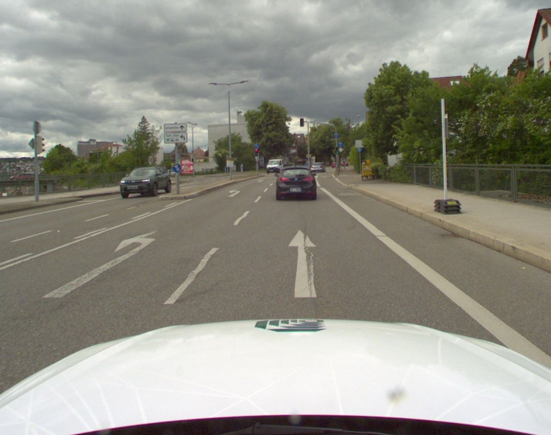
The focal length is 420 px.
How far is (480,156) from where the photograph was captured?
66.1 ft

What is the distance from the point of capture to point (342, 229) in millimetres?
9908

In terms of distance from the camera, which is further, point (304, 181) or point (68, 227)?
point (304, 181)

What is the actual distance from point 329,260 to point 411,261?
126cm

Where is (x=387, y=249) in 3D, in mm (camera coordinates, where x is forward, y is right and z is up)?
(7478, 1959, -534)

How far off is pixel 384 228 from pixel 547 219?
3403mm

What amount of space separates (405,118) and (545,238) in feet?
66.9

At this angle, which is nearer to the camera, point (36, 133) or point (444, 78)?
point (36, 133)

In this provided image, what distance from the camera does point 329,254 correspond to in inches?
285

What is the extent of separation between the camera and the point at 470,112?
19.6 meters

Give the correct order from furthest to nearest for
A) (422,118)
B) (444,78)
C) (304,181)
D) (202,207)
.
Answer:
(444,78), (422,118), (304,181), (202,207)

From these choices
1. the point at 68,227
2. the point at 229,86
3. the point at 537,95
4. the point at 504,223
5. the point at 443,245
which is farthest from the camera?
the point at 229,86

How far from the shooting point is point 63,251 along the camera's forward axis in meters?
8.11

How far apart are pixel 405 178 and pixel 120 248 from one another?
61.4 ft

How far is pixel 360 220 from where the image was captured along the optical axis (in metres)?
11.3

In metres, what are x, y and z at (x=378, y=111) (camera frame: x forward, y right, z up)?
(26.72, 6.73, 6.83)

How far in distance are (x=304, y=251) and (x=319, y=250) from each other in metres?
0.32

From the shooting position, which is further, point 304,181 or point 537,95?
point 537,95

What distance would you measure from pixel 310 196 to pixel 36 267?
11.8 m

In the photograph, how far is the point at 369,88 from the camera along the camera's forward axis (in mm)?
27199

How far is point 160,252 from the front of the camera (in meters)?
7.67

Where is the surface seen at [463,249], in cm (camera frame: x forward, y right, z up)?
(743, 329, -53)

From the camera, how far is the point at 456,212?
10.8m
